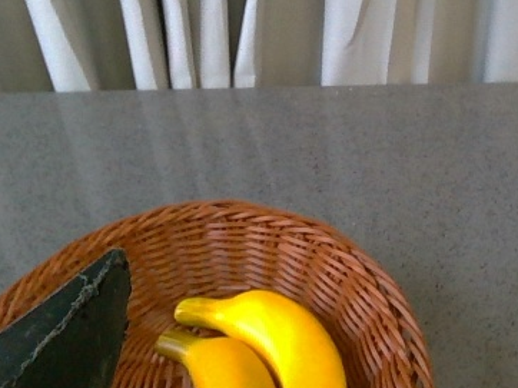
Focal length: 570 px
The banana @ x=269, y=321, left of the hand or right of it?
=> left
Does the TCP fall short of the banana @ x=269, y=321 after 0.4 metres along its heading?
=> No
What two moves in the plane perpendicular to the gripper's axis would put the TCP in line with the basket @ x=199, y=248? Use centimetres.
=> 8.7 left, then 17.9 down
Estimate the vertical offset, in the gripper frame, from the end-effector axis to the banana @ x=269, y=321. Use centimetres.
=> 17.9 down
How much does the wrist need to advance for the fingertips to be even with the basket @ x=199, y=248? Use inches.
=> 8.4
